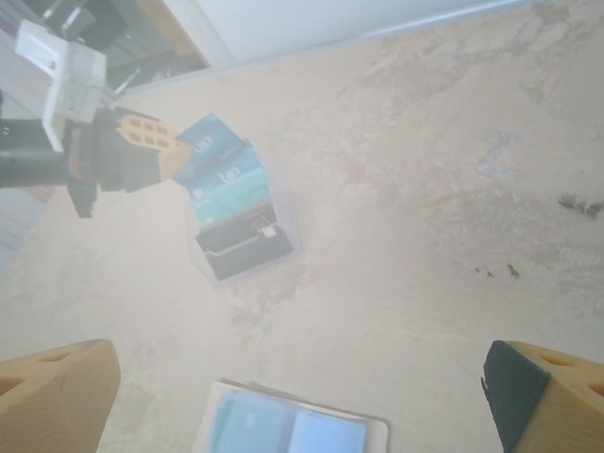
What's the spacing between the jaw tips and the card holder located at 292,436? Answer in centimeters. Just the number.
23.2
